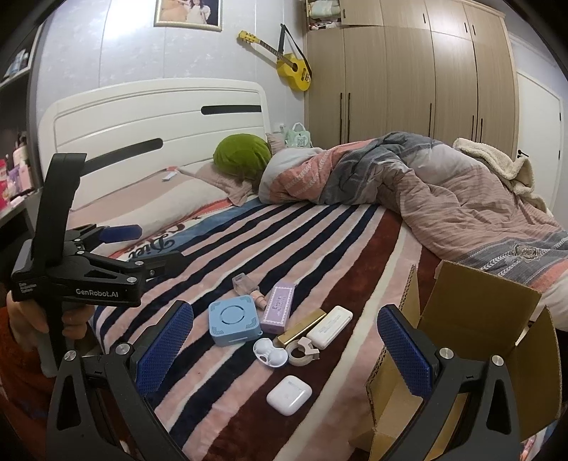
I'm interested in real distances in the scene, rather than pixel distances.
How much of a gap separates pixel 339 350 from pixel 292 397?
0.342 ft

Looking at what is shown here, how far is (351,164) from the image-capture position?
2.239 feet

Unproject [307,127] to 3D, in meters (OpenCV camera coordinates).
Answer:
(0.260, -1.186, 2.036)

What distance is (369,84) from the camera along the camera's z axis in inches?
57.84

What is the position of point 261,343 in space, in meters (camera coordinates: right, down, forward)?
(-0.032, 0.148, 0.295)

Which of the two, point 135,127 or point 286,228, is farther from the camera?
point 135,127

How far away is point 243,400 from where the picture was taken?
0.226 m

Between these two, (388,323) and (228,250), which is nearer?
(388,323)

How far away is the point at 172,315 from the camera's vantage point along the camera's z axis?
93mm

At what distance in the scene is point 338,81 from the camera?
1610mm

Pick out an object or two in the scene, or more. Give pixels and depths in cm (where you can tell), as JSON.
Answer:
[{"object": "gold bar", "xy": [302, 325], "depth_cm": 32.3}, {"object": "purple box", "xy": [278, 306], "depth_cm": 34.2}, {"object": "open cardboard box", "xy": [472, 339]}, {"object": "white power bank", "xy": [330, 326], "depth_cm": 31.4}, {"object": "clear perfume bottle", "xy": [245, 285]}, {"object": "yellow guitar", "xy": [293, 69], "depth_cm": 149.6}]

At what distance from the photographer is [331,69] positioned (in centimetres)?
157.3

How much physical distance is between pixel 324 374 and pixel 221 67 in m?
1.608

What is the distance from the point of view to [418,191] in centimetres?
60.3

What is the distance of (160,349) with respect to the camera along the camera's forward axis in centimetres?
7.6

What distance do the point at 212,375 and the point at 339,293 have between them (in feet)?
0.869

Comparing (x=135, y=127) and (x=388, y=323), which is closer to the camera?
(x=388, y=323)

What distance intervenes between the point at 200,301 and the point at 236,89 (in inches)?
52.53
